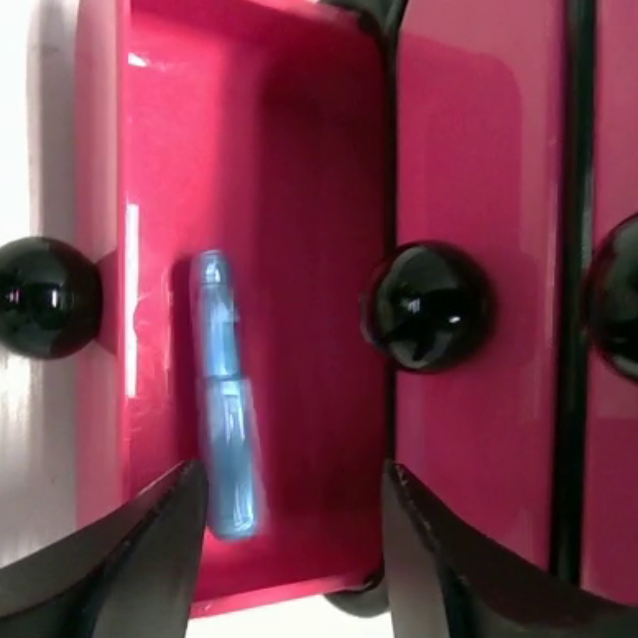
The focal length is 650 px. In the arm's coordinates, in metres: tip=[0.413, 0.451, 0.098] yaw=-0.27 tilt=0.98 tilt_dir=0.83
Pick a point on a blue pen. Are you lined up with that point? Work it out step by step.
Blue pen: pixel (229, 451)
Where the gripper would land if lowered vertically: (180, 446)
Error right in the picture ≈ 0.009 m
Error up in the picture ≈ 0.000 m
Picture right, in the arm's axes = (cos(yaw), sin(yaw)) = (cos(-0.27), sin(-0.27)) = (0.964, -0.267)
Picture up, in the arm's axes = (-sin(yaw), cos(yaw)) = (0.267, 0.964)
Move = error right * picture right + error up * picture up = 0.009 * (0.964, -0.267) + 0.000 * (0.267, 0.964) = (0.009, -0.002) m
New position = tip + move = (0.413, 0.451) + (0.009, -0.002) = (0.422, 0.449) m
Length of the move = sqrt(0.009^2 + (-0.002)^2) = 0.009 m
Lined up (within 0.02 m)? 0.009 < 0.02, so yes
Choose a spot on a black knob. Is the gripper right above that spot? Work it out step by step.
Black knob: pixel (40, 300)
Where the gripper would land if lowered vertically: (180, 446)
Error right in the picture ≈ -0.046 m
Error up in the picture ≈ 0.040 m
Picture right, in the arm's axes = (cos(yaw), sin(yaw)) = (cos(-0.27), sin(-0.27)) = (0.964, -0.267)
Picture up, in the arm's axes = (-sin(yaw), cos(yaw)) = (0.267, 0.964)
Move = error right * picture right + error up * picture up = -0.046 * (0.964, -0.267) + 0.040 * (0.267, 0.964) = (-0.034, 0.051) m
New position = tip + move = (0.413, 0.451) + (-0.034, 0.051) = (0.379, 0.502) m
Length of the move = sqrt((-0.034)^2 + 0.051^2) = 0.061 m
Lined up (within 0.02 m)? 0.061 >= 0.02, so no
